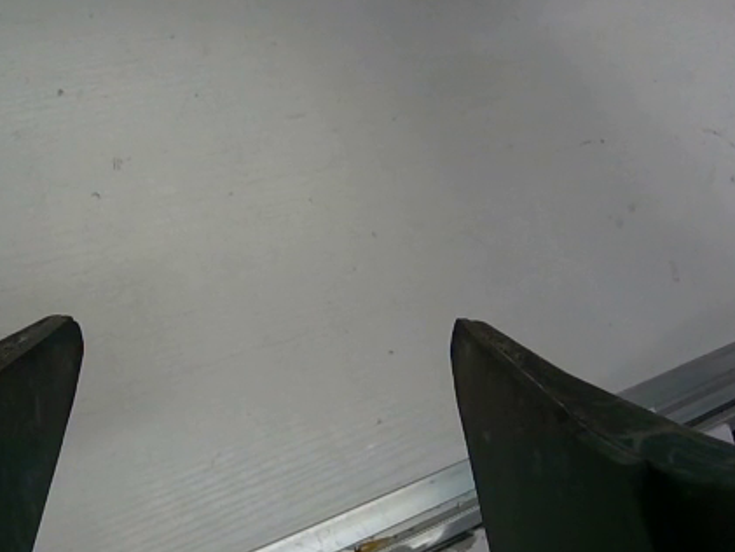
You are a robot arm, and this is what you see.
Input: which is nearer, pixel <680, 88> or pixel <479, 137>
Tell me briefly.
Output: Should be pixel <479, 137>.
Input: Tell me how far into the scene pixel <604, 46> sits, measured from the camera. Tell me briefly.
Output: Looks like 485 mm.
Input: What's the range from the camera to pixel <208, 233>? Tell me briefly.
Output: About 346 mm from the camera.
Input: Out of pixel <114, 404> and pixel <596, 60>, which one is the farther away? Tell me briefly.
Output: It would be pixel <596, 60>.
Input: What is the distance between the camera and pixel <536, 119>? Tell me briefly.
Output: 448 mm from the camera.
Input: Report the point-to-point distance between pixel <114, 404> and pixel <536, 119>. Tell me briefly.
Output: Roughly 308 mm.
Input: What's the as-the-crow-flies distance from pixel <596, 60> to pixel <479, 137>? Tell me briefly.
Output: Straight line: 118 mm.
